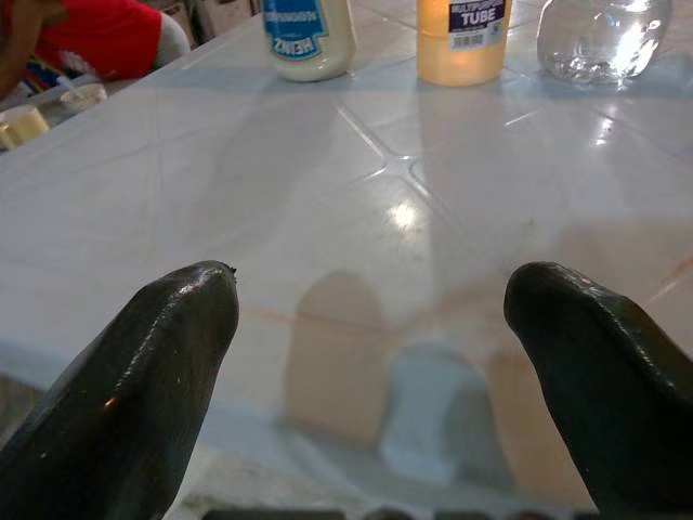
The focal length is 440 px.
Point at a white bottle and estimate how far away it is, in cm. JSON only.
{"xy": [309, 37], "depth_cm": 27.4}
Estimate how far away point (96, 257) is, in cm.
17.7
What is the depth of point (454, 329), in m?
0.13
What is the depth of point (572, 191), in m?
0.17
